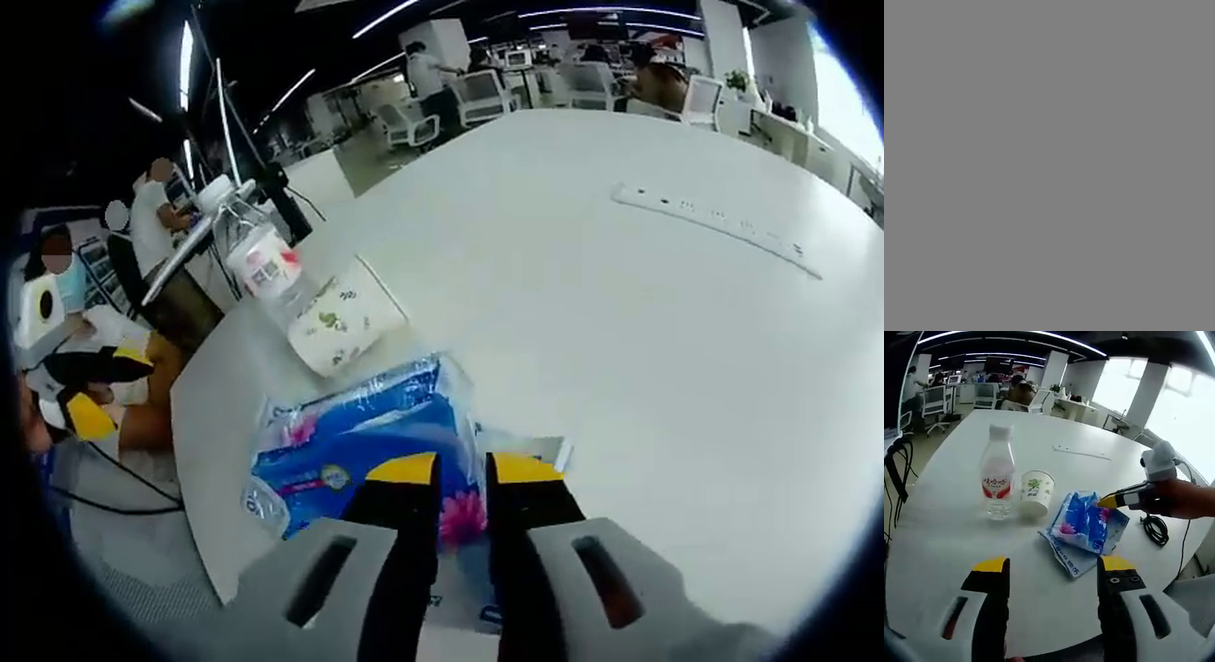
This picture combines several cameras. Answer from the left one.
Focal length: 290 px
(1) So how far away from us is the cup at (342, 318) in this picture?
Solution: 18.5 centimetres.
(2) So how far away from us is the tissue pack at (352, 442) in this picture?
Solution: 13.4 centimetres.
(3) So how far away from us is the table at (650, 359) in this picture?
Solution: 15.2 centimetres.
